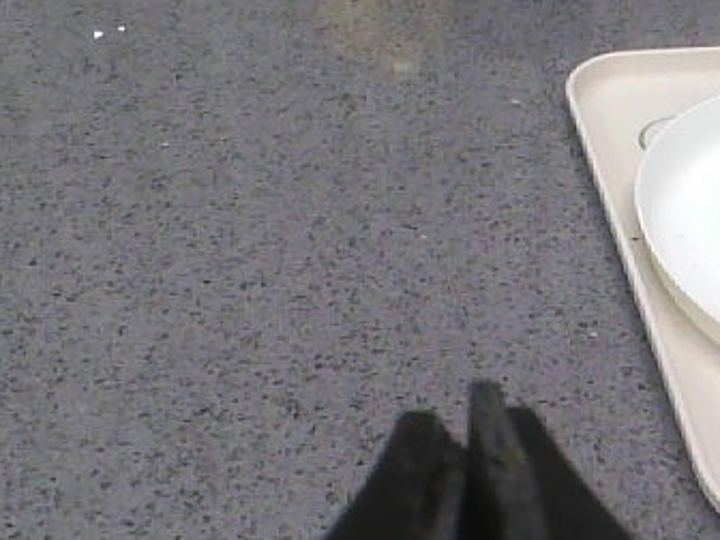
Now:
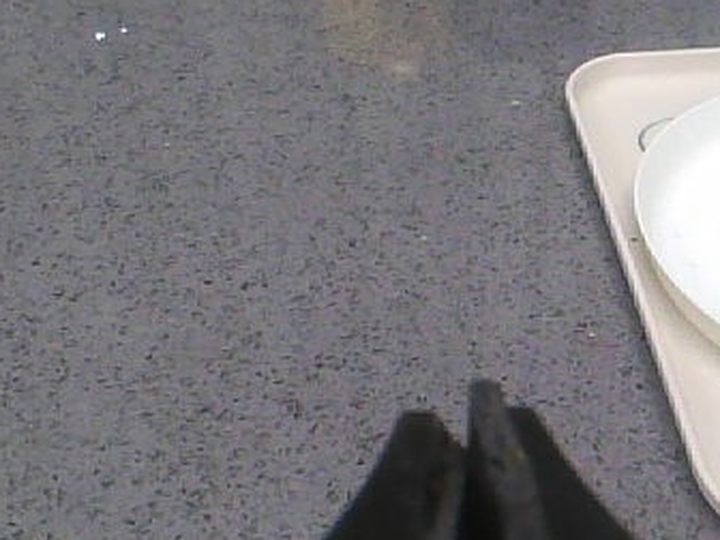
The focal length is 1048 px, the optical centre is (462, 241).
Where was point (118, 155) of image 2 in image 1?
[117, 154]
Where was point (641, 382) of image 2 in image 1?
[643, 382]
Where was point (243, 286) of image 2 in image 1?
[242, 285]
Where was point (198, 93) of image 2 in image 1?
[196, 91]
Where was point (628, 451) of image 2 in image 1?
[630, 451]
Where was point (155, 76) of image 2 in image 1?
[153, 74]
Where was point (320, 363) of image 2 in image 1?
[319, 363]
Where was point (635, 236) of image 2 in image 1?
[636, 235]
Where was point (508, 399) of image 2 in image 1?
[509, 400]
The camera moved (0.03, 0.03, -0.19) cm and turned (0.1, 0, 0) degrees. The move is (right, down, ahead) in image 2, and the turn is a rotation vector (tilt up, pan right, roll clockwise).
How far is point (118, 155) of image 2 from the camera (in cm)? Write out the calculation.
Same point in image 1: (117, 154)
Lens distortion: small
Without the rotation = (117, 154) rotated by (-0.1, 0, 0) degrees = (117, 156)
Shift in x = 117 - 118 = -1 px, too small to triangulate
Estimated depth ≈ 44.1 cm
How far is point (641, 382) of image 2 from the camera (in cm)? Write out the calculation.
Same point in image 1: (643, 382)
Lens distortion: small
Without the rotation = (643, 382) rotated by (-0.1, 0, 0) degrees = (643, 384)
Shift in x = 643 - 641 = 2 px, too small to triangulate
Estimated depth ≈ 35.0 cm
